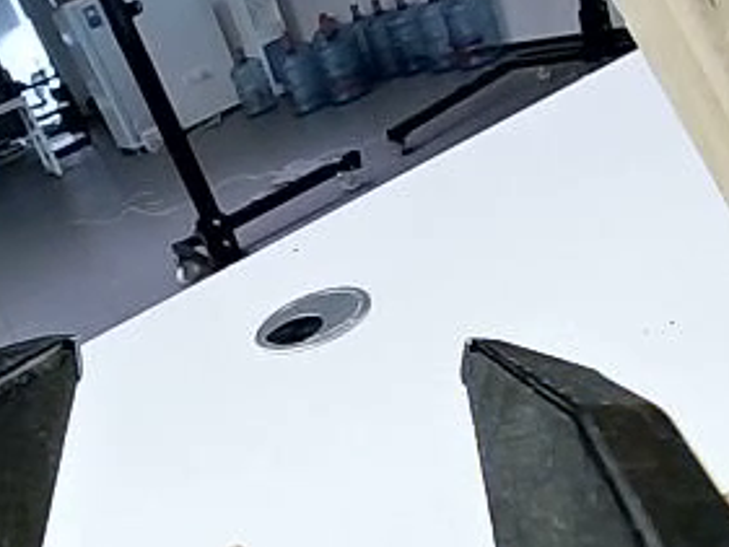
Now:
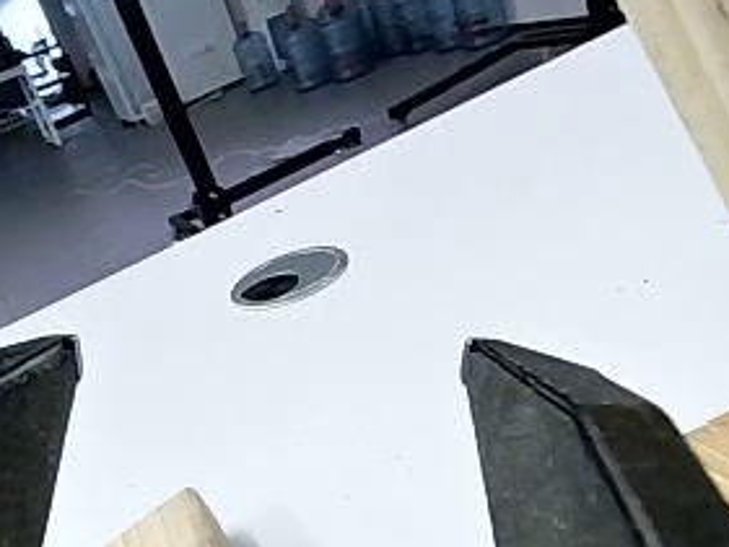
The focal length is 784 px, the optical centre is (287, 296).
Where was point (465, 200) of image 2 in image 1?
[483, 238]
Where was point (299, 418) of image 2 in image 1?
[335, 466]
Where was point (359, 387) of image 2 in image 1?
[392, 433]
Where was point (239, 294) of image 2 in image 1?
[264, 337]
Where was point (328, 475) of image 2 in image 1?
[368, 526]
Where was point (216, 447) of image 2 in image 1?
[253, 497]
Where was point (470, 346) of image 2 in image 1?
on the gripper
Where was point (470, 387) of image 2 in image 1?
on the gripper
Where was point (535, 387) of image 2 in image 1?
on the gripper
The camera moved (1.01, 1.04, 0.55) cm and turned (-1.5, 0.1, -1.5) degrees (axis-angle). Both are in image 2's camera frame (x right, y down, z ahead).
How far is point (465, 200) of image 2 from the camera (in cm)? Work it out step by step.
Same point in image 1: (483, 238)
Lens distortion: small
Without the rotation = (483, 238) rotated by (1.5, -0.1, 1.5) degrees = (484, 222)
Shift in y = 222 - 200 = 22 px
Pixels from centre = 222 - 296 = -74 px
Depth = (focal length × move down - pixels from centre × move ahead) / shift = (784 × 1.04 - (-74) × 0.55) / 22 = (815.36 - (-40.7)) / 22 = 856.06 / 22 = 38.9 cm
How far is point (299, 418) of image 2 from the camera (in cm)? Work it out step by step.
Same point in image 1: (335, 466)
Lens distortion: small
Without the rotation = (335, 466) rotated by (1.5, -0.1, 1.5) degrees = (329, 446)
Shift in x = 329 - 299 = 30 px
Pixels from centre = 329 - 287 = 42 px
Depth = (focal length × move right - pixels from centre × move ahead) / shift = (784 × 1.01 - 42 × 0.55) / 30 = (791.84 - 23.1) / 30 = 768.74 / 30 = 25.6 cm
